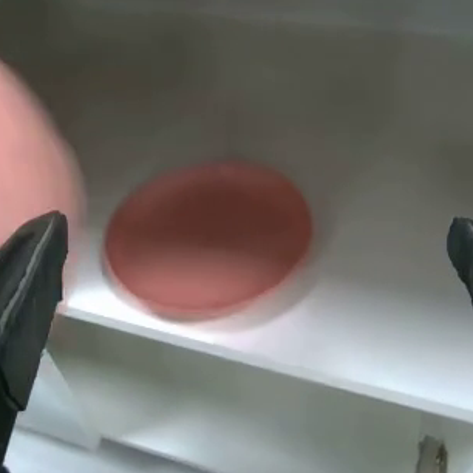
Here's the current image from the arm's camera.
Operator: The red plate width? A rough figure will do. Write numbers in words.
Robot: Eighteen centimetres.
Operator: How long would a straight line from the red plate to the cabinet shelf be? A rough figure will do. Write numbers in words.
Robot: Ten centimetres.
